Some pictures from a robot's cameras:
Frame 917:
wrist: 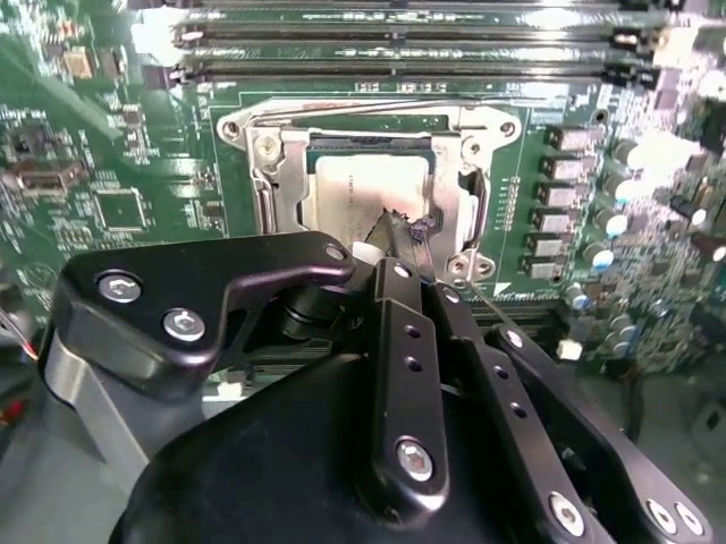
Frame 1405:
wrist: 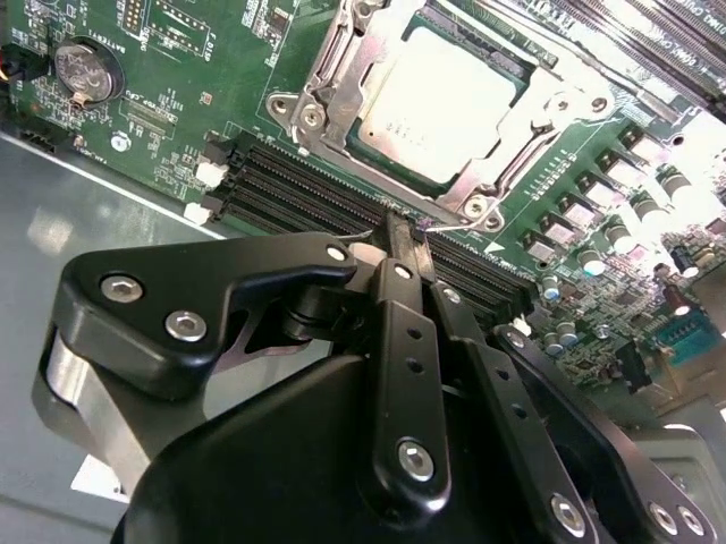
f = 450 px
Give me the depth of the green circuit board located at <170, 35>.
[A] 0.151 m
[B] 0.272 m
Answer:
A
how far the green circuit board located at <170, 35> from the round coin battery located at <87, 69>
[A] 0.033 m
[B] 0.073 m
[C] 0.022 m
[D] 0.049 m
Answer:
A
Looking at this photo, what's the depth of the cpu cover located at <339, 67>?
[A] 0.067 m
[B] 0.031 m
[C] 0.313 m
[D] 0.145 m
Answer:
D
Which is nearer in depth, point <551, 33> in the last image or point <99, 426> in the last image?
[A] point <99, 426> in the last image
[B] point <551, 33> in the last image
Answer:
A
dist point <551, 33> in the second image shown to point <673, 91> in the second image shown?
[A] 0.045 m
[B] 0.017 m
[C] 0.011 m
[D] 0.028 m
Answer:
A
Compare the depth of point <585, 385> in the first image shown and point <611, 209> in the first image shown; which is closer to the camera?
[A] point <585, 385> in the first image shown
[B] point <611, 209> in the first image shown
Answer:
B
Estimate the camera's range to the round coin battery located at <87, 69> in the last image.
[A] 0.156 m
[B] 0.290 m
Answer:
A
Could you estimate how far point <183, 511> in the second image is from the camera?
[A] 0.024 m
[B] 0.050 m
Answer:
B
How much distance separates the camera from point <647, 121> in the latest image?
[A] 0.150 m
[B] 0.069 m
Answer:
A
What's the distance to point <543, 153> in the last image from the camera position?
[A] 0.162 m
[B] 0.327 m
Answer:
A
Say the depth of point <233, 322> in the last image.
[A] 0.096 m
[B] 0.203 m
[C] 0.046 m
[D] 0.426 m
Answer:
A
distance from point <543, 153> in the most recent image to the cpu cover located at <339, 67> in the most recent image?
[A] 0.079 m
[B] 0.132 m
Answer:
A
